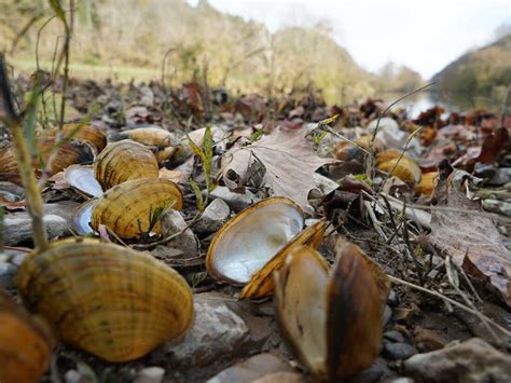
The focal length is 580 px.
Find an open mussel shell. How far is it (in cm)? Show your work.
Position in the image: (107, 297)
Opposite edges: (18, 273), (191, 320)
Size in the image = √((191 − 18)² + (320 − 273)²) = 179 px
Real size ≈ 6.5 cm
Distance from the camera = focal length × real size ÷ size in the image = 580 × 6.5 ÷ 179 = 21.1 cm
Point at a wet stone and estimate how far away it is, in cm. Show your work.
Position in the image: (212, 217)
Opposite edges: (197, 232), (226, 204)
Size in the image = √((226 − 197)² + (232 − 204)²) = 40 px
Real size ≈ 2.2 cm
Distance from the camera = focal length × real size ÷ size in the image = 580 × 2.2 ÷ 40 = 31.9 cm
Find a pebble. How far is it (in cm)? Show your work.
Position in the image: (207, 336)
Opposite edges: (156, 359), (238, 316)
Size in the image = √((238 − 156)² + (359 − 316)²) = 93 px
Real size ≈ 3.8 cm
Distance from the camera = focal length × real size ÷ size in the image = 580 × 3.8 ÷ 93 = 23.7 cm
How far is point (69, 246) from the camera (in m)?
0.21
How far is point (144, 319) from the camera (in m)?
0.22
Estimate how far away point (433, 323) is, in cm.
26.1
